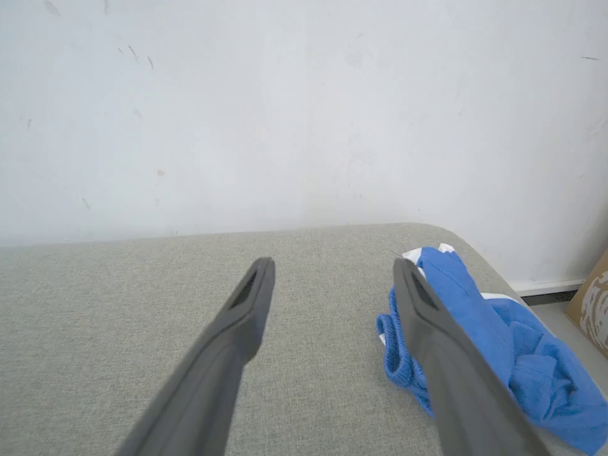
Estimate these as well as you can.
[request] Please tell me the depth of the spot at (154,224) as seen from the camera. Reply in plain English.
[reply] 0.545 metres or so.
[request] Camera distance of the spot at (550,348)? Reply in plain English.
[reply] I'd say 0.211 metres.
[request] Let me know the depth of the spot at (68,73). Reply in plain English.
[reply] 0.412 metres from the camera.
[request] The spot at (290,42) nearer to the lens than the spot at (40,178)?
[reply] yes
[request] Which would the camera see as farther away: the spot at (435,251) or the spot at (255,439)? Reply in plain English.
[reply] That's the spot at (435,251).
